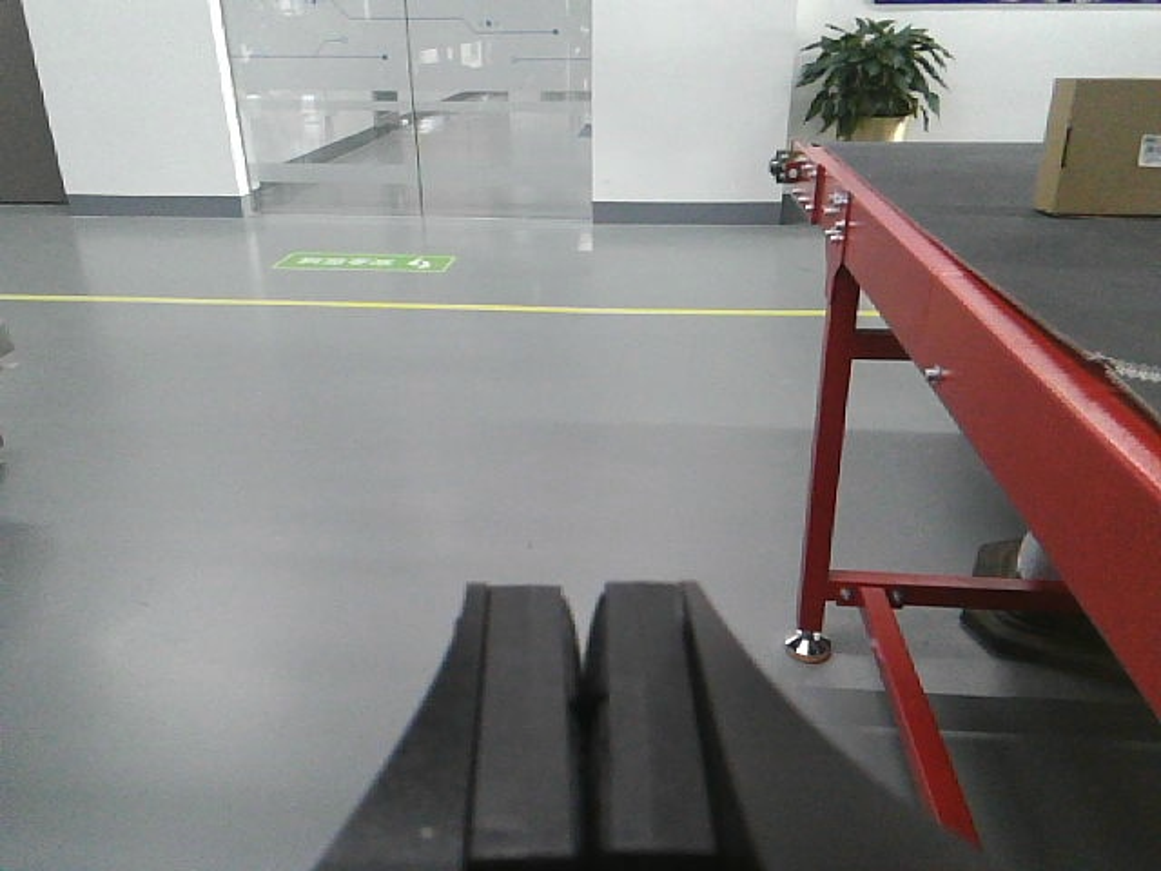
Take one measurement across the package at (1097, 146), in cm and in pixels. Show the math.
True span: about 15.6 cm
Edges: (1097, 78), (1097, 215)
Span in the image = 215 - 78 = 137 px
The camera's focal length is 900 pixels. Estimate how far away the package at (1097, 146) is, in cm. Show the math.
Depth = focal length * true span / span in the image = 900 * 15.6 / 137 = 102.5 cm
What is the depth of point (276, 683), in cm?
146.3
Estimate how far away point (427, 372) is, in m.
2.682
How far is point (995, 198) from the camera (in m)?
1.186
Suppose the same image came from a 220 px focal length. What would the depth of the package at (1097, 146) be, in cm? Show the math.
Depth = focal length * true span / span in the image = 220 * 15.6 / 137 = 25.1 cm
